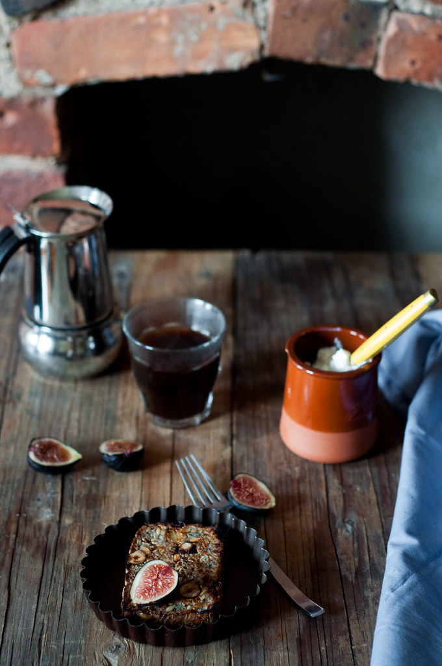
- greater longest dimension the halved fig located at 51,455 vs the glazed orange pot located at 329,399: the glazed orange pot
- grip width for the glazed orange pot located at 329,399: 7 centimeters
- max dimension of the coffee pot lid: 8 centimeters
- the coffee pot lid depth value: 83 centimeters
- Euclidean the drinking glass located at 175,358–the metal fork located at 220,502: 12 centimeters
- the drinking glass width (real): 7 centimeters
